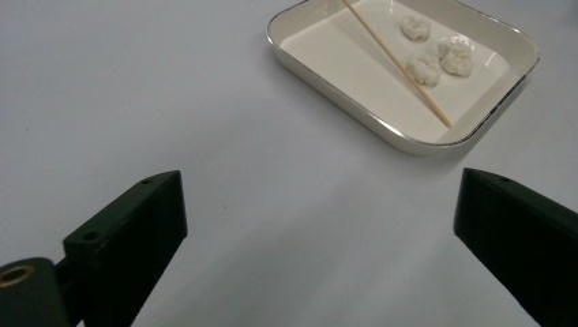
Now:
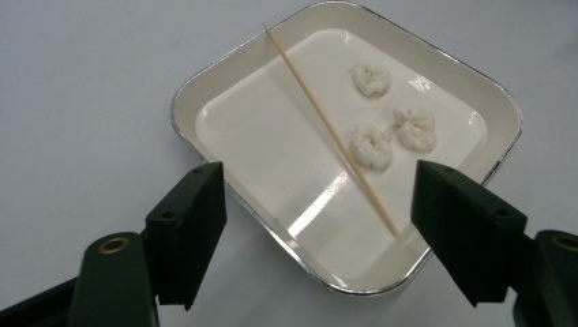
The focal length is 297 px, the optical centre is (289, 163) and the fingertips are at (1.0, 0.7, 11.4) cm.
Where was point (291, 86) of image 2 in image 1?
[352, 31]
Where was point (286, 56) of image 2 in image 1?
[352, 7]
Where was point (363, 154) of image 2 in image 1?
[419, 70]
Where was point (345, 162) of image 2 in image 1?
[403, 79]
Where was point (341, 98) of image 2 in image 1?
[393, 40]
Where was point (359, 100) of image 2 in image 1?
[407, 42]
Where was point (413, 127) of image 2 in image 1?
[455, 56]
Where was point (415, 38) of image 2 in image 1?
[448, 0]
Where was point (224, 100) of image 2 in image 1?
[301, 36]
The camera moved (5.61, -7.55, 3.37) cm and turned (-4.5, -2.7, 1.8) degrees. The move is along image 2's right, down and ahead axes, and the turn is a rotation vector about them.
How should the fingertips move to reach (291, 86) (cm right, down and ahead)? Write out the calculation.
Match in image 1: (352, 31)
Lens distortion: small
Without the rotation = (352, 31) rotated by (4.5, 2.7, -1.8) degrees = (365, -2)
Disparity in y = -2 - 86 = -88 px
Pixels from centre = -2 - 163 = -165 px
Depth = (focal length * move down - pixels from centre * move ahead) / disparity = (297 * (-7.55) - (-165) * 3.37) / (-88) = (-2242.35 - (-556.05)) / (-88) = -1686.3 / (-88) = 19.2 cm
Right of the camera = (x - centre x) * depth / focal length = (291 - 289) * 19.2 / 297 = 0.1 cm
Down from the camera = (y - centre y) * depth / focal length = (86 - 163) * 19.2 / 297 = -5.0 cm
Offset = (right, down, depth) - fingertips = (0.1, -5.0, 19.2) - (1.0, 0.7, 11.4) = (-0.9, -5.7, 7.8) cm
Would closing now pinch that exact spot? no
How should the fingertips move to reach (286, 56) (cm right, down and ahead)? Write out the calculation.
Match in image 1: (352, 7)
Lens distortion: small
Without the rotation = (352, 7) rotated by (4.5, 2.7, -1.8) degrees = (364, -28)
Disparity in y = -28 - 56 = -84 px
Pixels from centre = -28 - 163 = -191 px
Depth = (focal length * move down - pixels from centre * move ahead) / disparity = (297 * (-7.55) - (-191) * 3.37) / (-84) = (-2242.35 - (-643.67)) / (-84) = -1598.68 / (-84) = 19.0 cm
Right of the camera = (x - centre x) * depth / focal length = (286 - 289) * 19.0 / 297 = -0.2 cm
Down from the camera = (y - centre y) * depth / focal length = (56 - 163) * 19.0 / 297 = -6.8 cm
Offset = (right, down, depth) - fingertips = (-0.2, -6.8, 19.0) - (1.0, 0.7, 11.4) = (-1.2, -7.5, 7.6) cm
Would closing now pinch that exact spot? no
